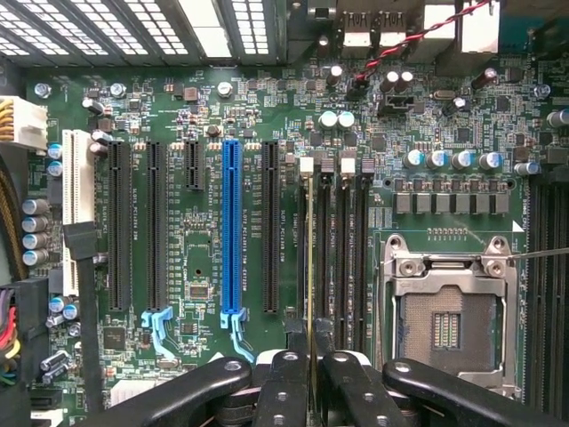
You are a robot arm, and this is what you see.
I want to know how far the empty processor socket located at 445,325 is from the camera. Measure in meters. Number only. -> 0.188
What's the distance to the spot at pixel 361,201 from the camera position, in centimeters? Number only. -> 18.8
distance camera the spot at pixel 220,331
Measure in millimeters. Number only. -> 193
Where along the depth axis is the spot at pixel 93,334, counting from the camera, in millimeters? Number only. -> 188
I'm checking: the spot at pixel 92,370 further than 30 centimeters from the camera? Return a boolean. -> false
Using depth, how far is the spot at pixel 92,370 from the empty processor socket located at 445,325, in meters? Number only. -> 0.194
